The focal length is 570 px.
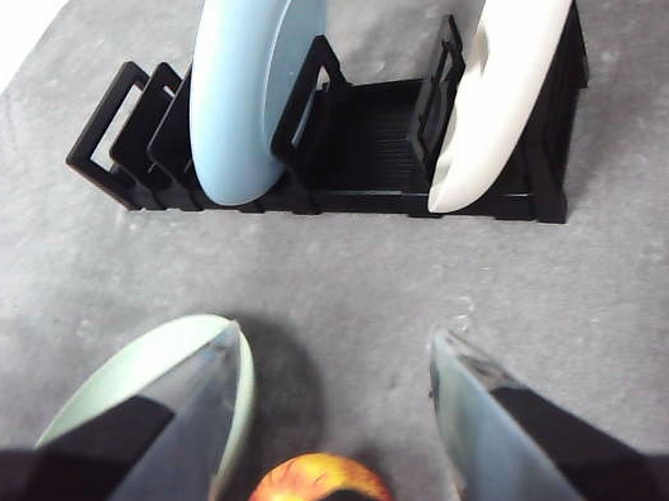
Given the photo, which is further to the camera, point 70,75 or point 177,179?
point 70,75

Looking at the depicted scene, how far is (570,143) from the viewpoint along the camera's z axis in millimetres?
365

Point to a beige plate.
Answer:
[503,71]

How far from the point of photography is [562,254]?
334mm

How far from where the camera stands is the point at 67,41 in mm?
840

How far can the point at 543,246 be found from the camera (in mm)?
342

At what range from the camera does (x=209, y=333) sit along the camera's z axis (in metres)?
0.392

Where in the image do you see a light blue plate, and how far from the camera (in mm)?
(257, 71), 320 mm

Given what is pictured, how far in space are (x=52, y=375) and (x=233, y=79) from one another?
0.322m

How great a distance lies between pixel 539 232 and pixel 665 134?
94 millimetres

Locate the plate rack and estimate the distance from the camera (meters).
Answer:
(358, 152), 0.444 meters

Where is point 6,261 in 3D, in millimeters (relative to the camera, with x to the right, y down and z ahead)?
(-347, 11, 609)

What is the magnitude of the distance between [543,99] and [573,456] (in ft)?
0.795

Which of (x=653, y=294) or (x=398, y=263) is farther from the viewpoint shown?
(x=398, y=263)

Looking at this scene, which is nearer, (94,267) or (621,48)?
(621,48)

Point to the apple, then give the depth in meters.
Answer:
[320, 497], 0.263 meters

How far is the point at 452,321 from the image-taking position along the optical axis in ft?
1.133

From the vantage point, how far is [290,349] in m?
0.389

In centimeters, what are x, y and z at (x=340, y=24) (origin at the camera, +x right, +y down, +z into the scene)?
(0.6, -21.9, 54.6)

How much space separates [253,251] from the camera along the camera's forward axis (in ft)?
1.481

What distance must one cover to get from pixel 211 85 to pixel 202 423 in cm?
23.7
